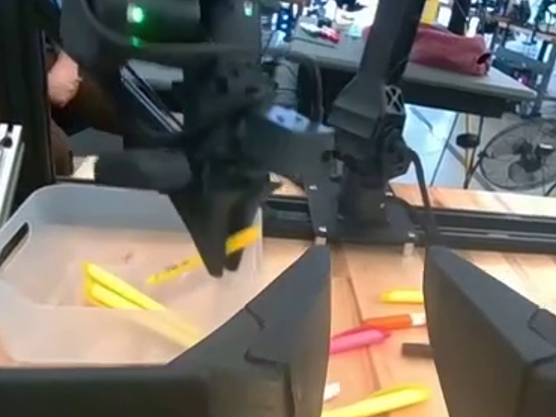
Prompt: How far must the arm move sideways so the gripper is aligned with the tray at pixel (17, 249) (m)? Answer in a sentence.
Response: For the fingers to line up with the tray at pixel (17, 249), the hand should shift 0.270 metres left.

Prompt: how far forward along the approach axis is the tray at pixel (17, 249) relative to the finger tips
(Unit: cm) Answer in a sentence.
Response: The forward distance from the fingertips along the gripper's axis to the tray at pixel (17, 249) is 25.3 centimetres.

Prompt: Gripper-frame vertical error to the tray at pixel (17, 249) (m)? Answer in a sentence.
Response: For the arm to point straight at the tray at pixel (17, 249), its up/down shift in the tool frame is 0.132 metres down.

